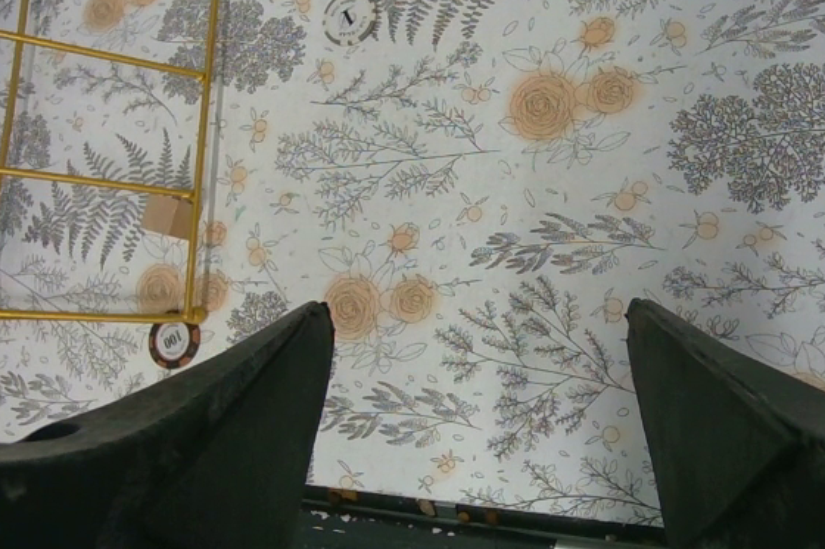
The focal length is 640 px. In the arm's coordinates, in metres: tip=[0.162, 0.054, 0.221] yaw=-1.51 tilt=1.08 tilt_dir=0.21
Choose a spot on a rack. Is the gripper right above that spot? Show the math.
Rack: at (204, 97)
Going straight down, the gripper lands at: (589, 335)
Offset right in the image ≈ -0.263 m
Offset up in the image ≈ 0.170 m
Image right, in the arm's axes = (cos(yaw), sin(yaw)) = (cos(-1.51), sin(-1.51)) = (0.061, -0.998)
Image up, in the arm's axes = (-sin(yaw), cos(yaw)) = (0.998, 0.061)
Move = offset right × image right + offset up × image up = -0.263 × (0.061, -0.998) + 0.170 × (0.998, 0.061) = (0.154, 0.273) m
New position = tip + move = (0.162, 0.054) + (0.154, 0.273) = (0.316, 0.327) m
Length of the move = √(0.154² + 0.273²) = 0.313 m
Lined up (within 0.02 m)? 0.313 ≥ 0.02, so no
